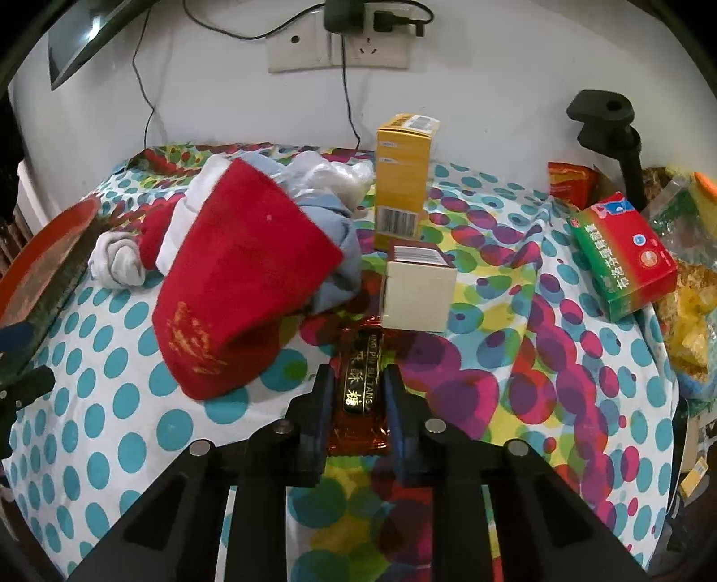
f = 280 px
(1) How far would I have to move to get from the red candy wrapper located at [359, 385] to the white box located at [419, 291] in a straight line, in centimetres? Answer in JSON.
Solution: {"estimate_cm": 4.7}
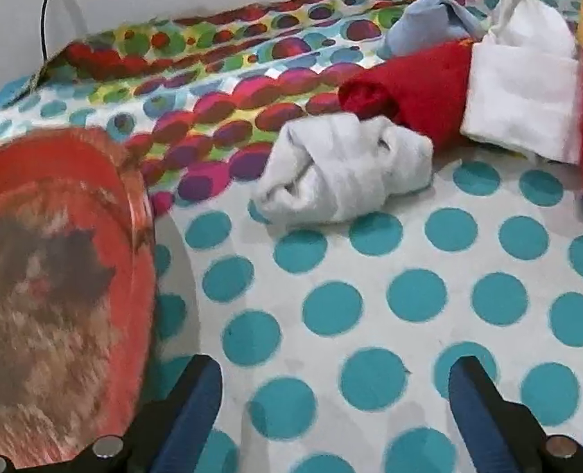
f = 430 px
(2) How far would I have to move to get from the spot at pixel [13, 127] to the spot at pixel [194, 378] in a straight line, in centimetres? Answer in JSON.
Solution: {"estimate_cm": 32.1}
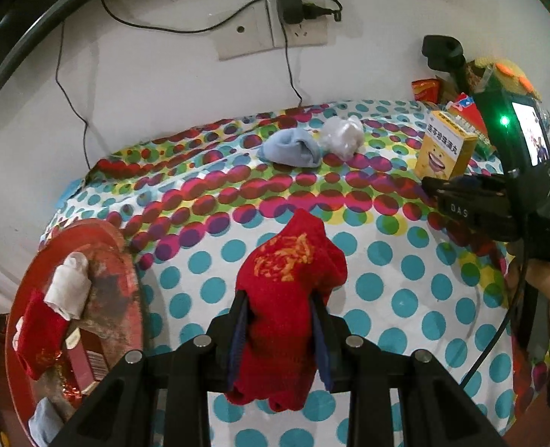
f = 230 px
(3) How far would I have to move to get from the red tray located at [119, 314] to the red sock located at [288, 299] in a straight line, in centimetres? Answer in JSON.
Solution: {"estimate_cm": 19.5}
